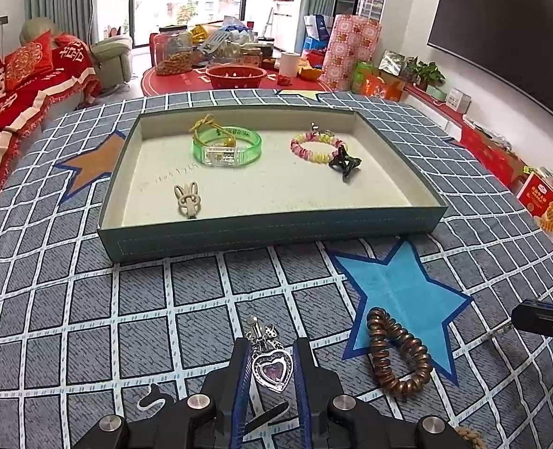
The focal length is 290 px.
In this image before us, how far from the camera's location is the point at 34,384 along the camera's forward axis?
4.51 inches

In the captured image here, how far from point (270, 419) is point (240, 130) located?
0.295m

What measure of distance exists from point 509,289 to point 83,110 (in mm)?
672

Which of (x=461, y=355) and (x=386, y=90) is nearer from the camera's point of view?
(x=461, y=355)

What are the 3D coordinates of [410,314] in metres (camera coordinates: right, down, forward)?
(0.098, 0.062, 0.189)

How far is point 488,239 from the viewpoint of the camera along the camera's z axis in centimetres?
27.2

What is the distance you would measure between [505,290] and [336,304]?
19.1 centimetres

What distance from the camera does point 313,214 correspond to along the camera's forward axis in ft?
0.668

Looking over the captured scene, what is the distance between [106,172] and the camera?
276 millimetres

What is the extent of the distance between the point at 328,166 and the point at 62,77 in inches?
72.32

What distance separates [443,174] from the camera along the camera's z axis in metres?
0.365

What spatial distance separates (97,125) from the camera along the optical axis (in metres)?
0.373

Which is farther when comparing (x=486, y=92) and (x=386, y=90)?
(x=386, y=90)

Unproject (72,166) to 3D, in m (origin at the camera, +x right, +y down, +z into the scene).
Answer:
(-0.243, -0.081, 0.285)

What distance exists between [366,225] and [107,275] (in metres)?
0.202

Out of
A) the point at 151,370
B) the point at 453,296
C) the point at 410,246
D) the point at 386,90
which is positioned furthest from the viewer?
the point at 386,90

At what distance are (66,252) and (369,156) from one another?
345 millimetres

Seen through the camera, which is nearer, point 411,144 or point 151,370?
point 151,370

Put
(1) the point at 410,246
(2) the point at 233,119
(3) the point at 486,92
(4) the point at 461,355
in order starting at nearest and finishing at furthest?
1. (4) the point at 461,355
2. (1) the point at 410,246
3. (2) the point at 233,119
4. (3) the point at 486,92

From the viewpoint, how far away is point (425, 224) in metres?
0.244

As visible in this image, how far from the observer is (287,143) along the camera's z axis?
0.341 meters

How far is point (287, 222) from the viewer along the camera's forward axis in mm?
204

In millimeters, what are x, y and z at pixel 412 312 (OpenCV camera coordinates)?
(100, 61, 190)
